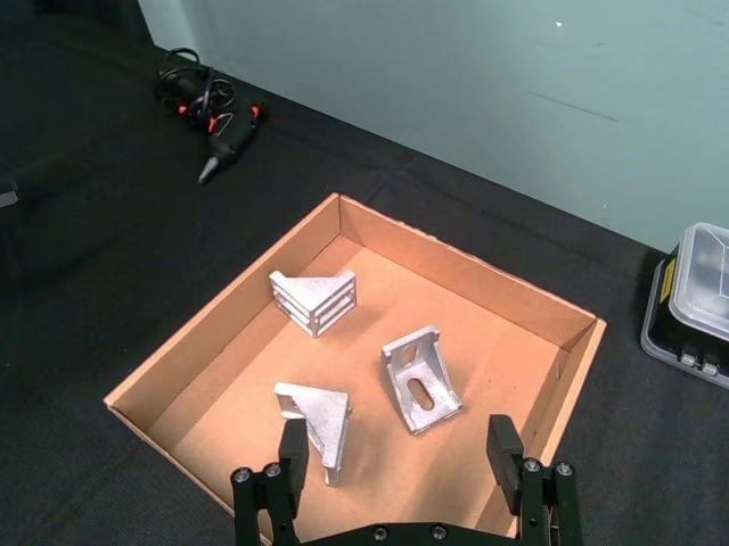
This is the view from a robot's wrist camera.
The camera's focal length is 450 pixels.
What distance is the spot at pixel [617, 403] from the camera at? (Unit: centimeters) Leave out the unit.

27.8

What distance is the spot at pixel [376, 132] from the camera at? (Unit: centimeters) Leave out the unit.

82.5

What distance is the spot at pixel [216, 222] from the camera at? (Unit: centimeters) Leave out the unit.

36.9

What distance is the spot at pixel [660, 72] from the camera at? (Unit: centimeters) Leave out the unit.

50.9

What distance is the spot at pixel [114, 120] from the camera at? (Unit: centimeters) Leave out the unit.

45.9

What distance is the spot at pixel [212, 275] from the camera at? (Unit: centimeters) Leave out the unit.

33.3

